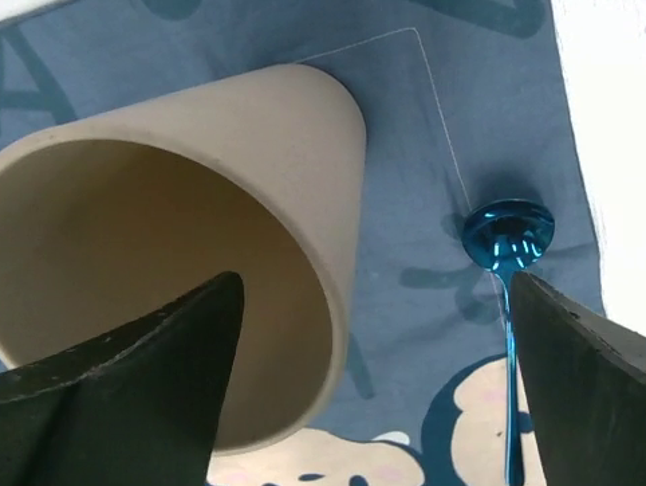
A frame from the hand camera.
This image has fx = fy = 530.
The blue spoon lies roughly 83 mm from the fingertips.
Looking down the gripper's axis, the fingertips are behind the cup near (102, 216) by 14 mm.
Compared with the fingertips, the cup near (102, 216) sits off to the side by 78 mm left.
